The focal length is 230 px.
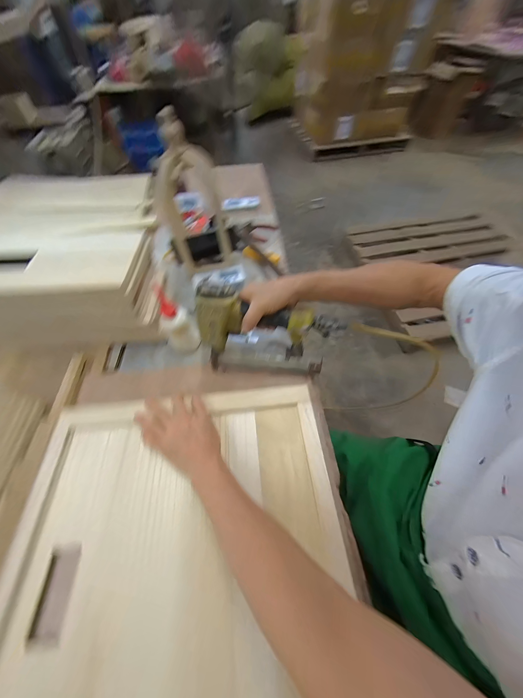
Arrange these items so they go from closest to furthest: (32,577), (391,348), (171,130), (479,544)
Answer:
(479,544) → (32,577) → (171,130) → (391,348)

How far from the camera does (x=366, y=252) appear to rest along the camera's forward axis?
163.8 cm

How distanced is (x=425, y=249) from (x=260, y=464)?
2014mm

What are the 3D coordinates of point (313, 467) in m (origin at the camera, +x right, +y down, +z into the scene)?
(0.082, 0.188, 0.361)

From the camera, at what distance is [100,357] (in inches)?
19.47

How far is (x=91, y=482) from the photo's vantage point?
362 mm

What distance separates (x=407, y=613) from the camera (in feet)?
0.950

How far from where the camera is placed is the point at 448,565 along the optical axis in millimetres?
251

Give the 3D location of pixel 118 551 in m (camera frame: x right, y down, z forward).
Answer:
(-0.201, 0.284, 0.319)

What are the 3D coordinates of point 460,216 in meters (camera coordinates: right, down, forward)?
(1.586, -1.053, 1.818)

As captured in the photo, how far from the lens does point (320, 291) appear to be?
0.361 metres

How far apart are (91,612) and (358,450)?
0.456 meters

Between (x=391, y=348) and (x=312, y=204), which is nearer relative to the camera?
(x=391, y=348)

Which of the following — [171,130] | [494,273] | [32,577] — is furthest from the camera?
[171,130]

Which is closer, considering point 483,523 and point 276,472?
point 483,523

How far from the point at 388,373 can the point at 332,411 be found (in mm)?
385

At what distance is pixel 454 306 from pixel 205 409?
0.392m

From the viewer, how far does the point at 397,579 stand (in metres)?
0.315

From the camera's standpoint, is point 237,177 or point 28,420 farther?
point 237,177

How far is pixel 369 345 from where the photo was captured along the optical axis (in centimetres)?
131.1

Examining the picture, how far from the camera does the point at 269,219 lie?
0.779 meters

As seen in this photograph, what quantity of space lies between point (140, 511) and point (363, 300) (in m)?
0.479

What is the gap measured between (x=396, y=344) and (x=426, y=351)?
0.140m
